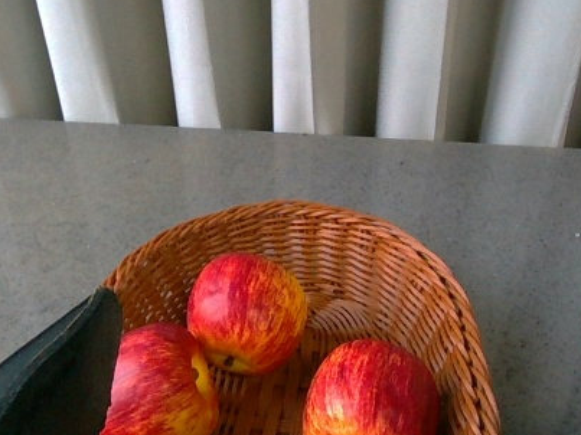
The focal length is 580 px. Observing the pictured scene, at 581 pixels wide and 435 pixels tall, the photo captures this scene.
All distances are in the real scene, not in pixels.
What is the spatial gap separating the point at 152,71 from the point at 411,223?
39.1 cm

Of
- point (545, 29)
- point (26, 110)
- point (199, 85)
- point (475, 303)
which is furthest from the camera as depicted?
point (26, 110)

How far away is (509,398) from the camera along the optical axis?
37.8 cm

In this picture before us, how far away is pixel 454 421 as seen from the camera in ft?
0.980

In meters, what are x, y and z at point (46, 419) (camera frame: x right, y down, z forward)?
(-0.032, 0.026, 0.076)

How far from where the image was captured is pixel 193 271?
423mm

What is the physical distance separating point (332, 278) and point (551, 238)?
21.9 cm

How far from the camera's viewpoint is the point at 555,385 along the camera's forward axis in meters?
0.385

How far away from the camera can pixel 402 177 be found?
1.995 feet

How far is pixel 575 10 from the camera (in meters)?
0.564

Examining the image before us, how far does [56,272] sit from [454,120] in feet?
1.532

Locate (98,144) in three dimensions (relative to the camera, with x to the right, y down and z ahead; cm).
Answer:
(-22.8, -8.7, 68.1)

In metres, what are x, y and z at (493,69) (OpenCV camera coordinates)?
(0.233, -0.170, 0.648)

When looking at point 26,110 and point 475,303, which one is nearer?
point 475,303

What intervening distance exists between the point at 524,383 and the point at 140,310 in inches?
10.27

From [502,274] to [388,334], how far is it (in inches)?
5.42

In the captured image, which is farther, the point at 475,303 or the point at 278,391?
the point at 475,303

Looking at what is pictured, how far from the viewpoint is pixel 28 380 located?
0.245 ft

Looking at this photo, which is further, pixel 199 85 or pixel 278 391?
pixel 199 85

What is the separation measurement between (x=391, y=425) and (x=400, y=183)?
1.155 feet

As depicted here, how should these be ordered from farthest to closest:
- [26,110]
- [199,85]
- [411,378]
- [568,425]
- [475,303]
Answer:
[26,110] > [199,85] > [475,303] > [568,425] > [411,378]

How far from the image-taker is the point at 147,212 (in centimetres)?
56.2

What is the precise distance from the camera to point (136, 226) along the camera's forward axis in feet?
1.779
